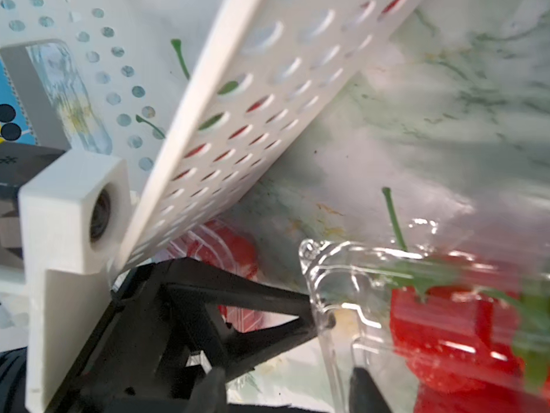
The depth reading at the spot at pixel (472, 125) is 11.8 cm.
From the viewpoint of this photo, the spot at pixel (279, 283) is 21.9 cm away.
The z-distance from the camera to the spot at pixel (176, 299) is 19.1 cm.
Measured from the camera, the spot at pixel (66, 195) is 11.4 cm away.
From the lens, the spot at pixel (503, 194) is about 11.9 cm away.
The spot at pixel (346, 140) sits 15.3 cm from the camera.
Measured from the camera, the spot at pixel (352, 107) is 14.6 cm away.
